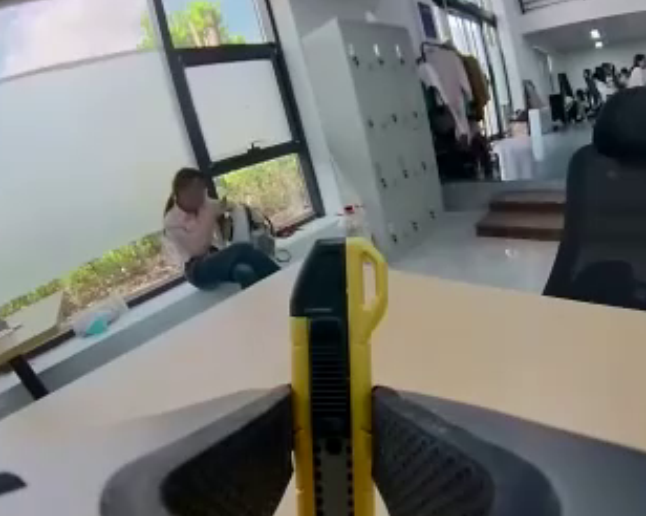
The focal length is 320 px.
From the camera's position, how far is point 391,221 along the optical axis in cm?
229.6

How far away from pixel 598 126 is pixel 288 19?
2.294 m

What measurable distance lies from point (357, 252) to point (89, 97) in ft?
7.878

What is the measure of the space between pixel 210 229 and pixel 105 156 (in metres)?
0.873

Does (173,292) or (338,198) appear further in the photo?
(338,198)

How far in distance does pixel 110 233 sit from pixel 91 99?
88.7 centimetres

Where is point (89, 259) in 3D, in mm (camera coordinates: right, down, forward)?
(-1534, 18, 1858)

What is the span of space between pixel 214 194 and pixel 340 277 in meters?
2.243

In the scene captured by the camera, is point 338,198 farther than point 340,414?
Yes

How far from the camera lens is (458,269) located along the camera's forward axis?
2044mm

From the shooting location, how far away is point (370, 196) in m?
2.224

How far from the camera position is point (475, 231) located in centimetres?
241.1

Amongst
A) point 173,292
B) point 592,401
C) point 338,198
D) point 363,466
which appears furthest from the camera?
point 338,198

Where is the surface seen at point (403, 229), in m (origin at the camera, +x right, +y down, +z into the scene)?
(0.613, -0.212, 2.385)

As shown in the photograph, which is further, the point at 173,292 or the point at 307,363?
the point at 173,292

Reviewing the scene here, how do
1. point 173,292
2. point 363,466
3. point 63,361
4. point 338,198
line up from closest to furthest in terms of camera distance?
point 363,466
point 63,361
point 173,292
point 338,198

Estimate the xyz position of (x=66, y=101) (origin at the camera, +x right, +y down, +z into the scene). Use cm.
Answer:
(-163.3, -96.7, 159.7)

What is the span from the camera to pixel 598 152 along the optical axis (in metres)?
0.563

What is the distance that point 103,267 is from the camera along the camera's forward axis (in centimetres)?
192.2

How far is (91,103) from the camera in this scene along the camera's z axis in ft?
5.547

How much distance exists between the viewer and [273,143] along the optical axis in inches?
94.89

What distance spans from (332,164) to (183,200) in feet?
3.688

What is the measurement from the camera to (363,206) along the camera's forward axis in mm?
2306
